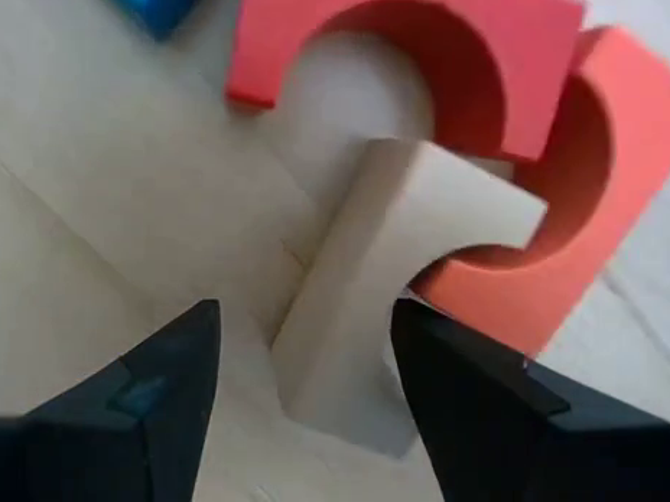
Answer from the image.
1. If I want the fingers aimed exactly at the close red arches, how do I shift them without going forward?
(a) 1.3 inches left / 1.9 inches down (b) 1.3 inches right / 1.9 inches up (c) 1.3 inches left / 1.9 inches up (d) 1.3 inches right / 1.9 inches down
b
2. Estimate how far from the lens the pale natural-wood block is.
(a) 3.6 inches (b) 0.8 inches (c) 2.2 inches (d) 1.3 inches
a
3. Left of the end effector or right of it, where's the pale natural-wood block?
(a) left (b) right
b
